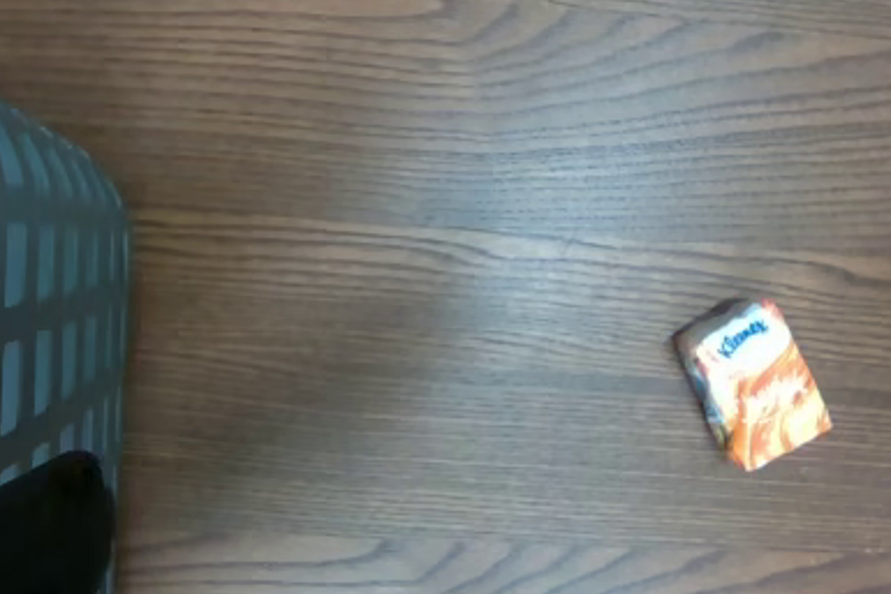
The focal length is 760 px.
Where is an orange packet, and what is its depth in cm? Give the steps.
Location: (748, 375)
Edge pixels: (715, 309), (787, 452)
Size in pixels = √((787 − 715)² + (452 − 309)²) = 160 px
Real size ≈ 7.9 cm
Depth = focal length × real size ÷ size in pixels = 760 × 7.9 ÷ 160 = 37.5 cm
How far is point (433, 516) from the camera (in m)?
0.391
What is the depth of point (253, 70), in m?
0.385
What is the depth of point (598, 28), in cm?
40.1
